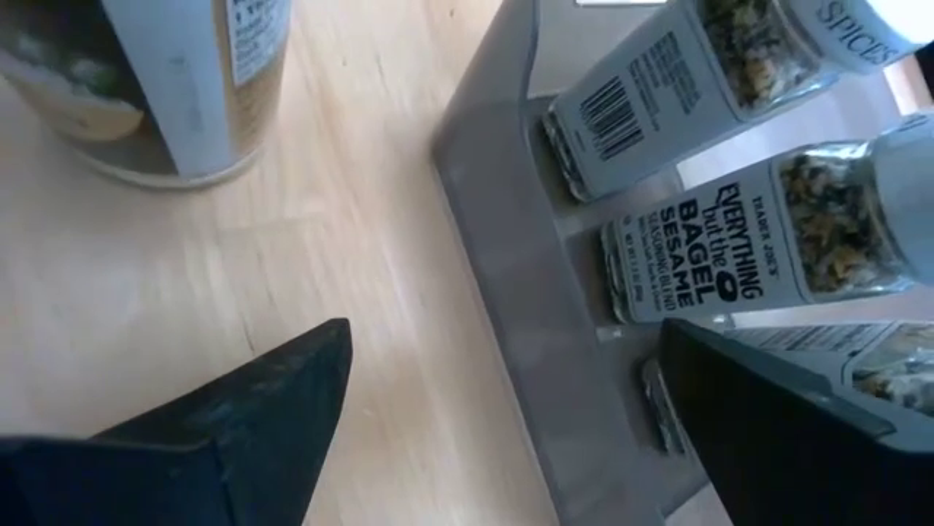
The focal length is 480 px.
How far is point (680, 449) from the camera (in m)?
0.185
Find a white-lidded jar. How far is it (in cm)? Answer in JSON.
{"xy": [799, 233], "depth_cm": 12.3}
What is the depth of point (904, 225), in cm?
10.4
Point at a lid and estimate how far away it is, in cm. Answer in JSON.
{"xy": [864, 31], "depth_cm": 10.3}
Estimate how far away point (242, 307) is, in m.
0.137
